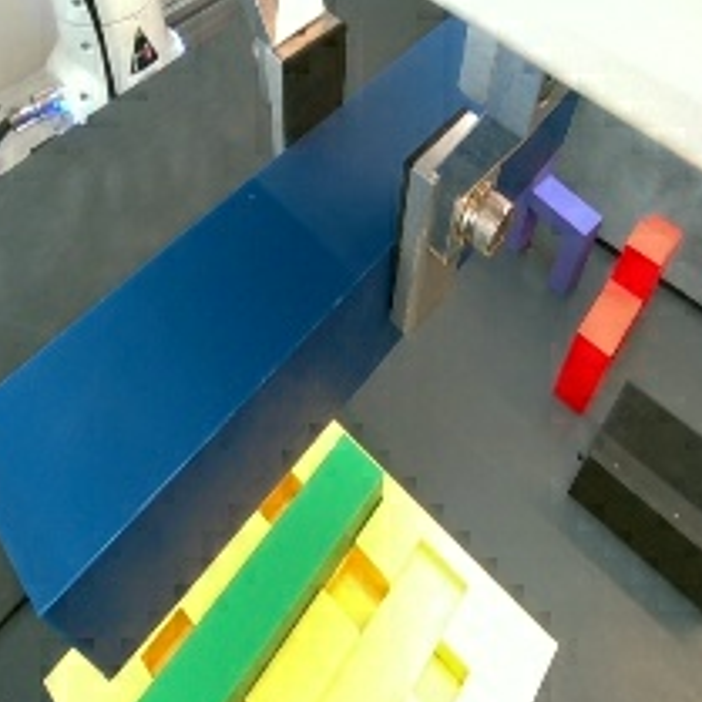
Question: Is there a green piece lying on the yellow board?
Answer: Yes, a green piece lies across the yellow board.

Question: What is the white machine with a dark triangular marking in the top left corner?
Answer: It looks like part of a white robot arm.

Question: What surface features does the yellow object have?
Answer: It has rectangular recesses and slots in its surface.

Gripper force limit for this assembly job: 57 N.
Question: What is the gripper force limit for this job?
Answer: 57 N

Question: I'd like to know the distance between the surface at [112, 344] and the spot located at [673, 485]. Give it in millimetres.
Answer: 467 mm

